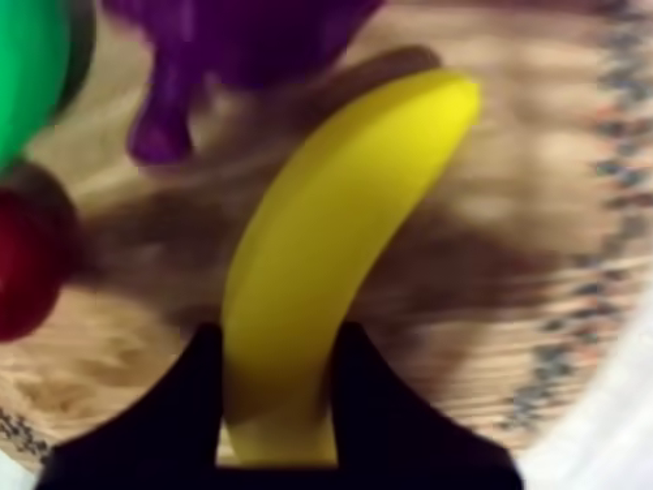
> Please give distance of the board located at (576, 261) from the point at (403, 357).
Straight line: 6.4 centimeters.
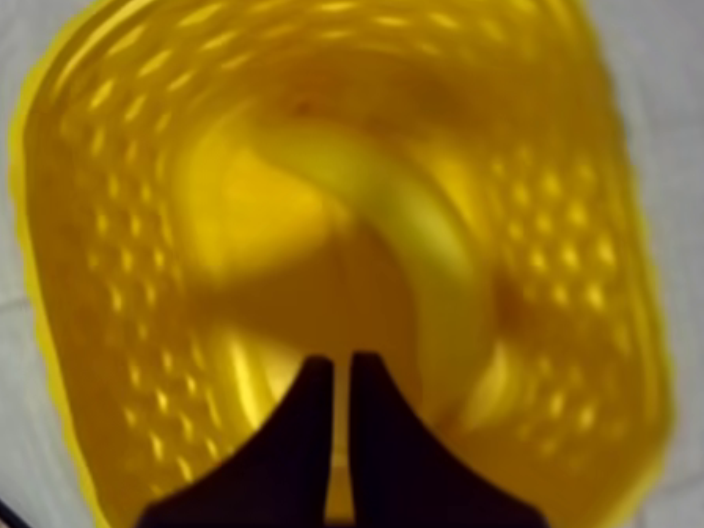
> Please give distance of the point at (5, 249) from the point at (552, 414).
Straight line: 26.5 centimeters.
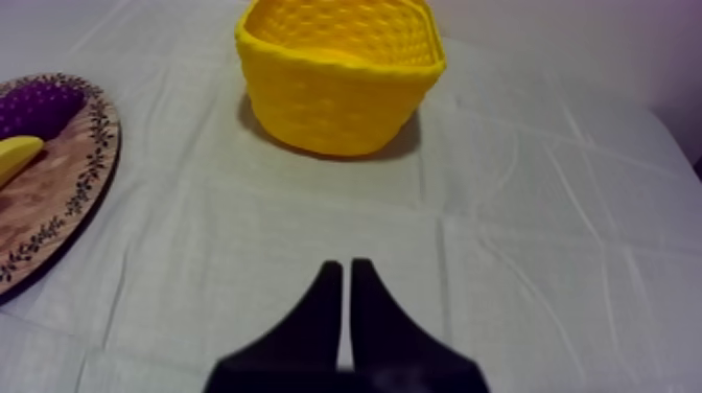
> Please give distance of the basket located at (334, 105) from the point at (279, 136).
Straight line: 7.2 centimeters.
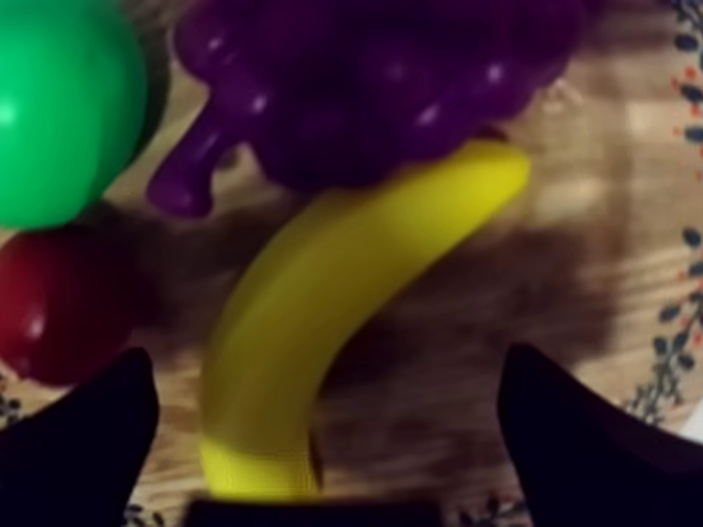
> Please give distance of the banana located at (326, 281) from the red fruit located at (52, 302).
Straight line: 7.1 centimeters.
